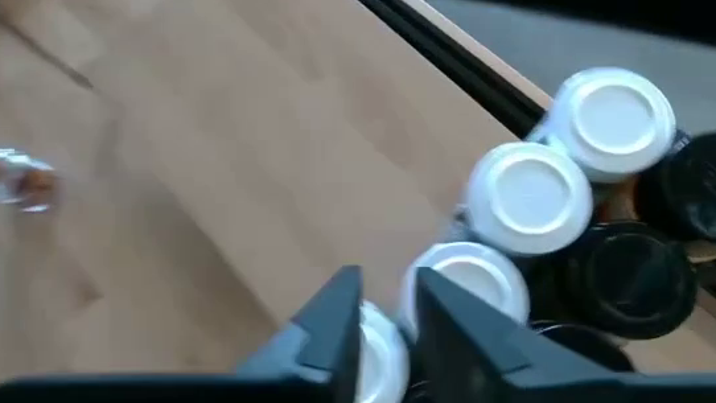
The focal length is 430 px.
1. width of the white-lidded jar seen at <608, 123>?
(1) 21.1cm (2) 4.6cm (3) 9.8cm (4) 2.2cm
(2)
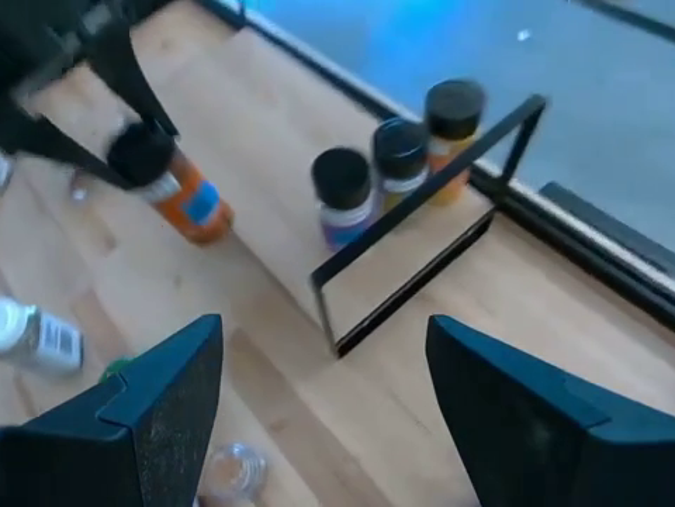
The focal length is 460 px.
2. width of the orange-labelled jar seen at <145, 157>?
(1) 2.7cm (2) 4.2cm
(2)
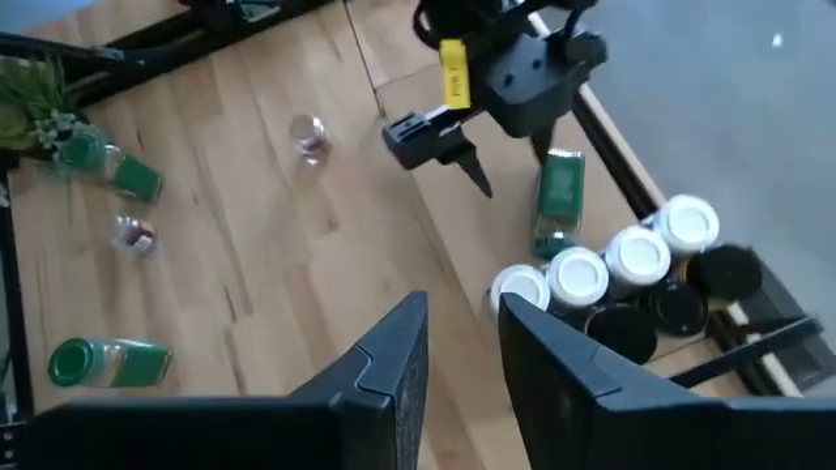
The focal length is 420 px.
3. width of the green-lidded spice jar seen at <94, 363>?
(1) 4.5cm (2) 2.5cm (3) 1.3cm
(1)
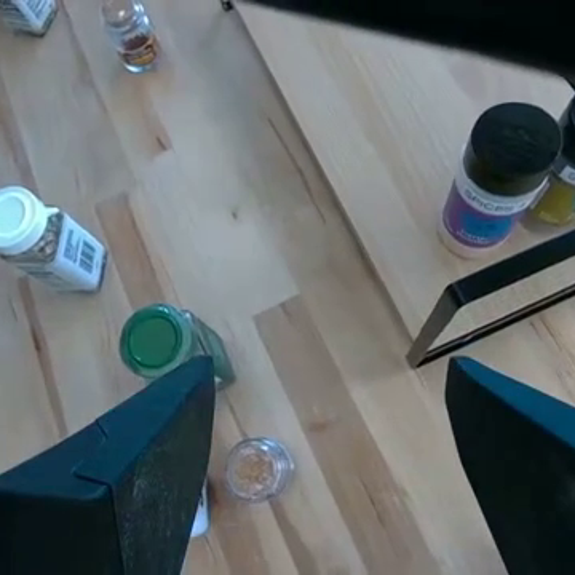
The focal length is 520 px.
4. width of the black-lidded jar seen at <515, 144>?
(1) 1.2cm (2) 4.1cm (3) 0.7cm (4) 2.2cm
(2)
